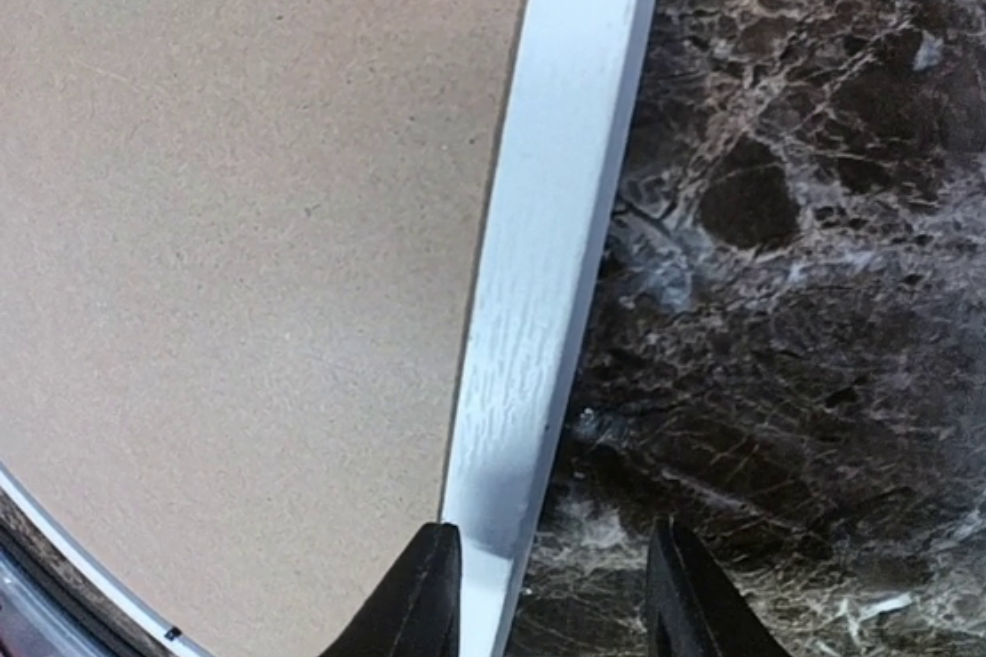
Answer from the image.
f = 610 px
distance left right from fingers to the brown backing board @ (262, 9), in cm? Left: 6.2 centimetres
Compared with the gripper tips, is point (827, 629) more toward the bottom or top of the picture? Bottom
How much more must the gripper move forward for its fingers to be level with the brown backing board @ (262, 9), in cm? 6.0 centimetres
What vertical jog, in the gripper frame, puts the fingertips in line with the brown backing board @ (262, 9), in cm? Up: 8.3 centimetres
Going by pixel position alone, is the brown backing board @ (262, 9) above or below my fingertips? Above
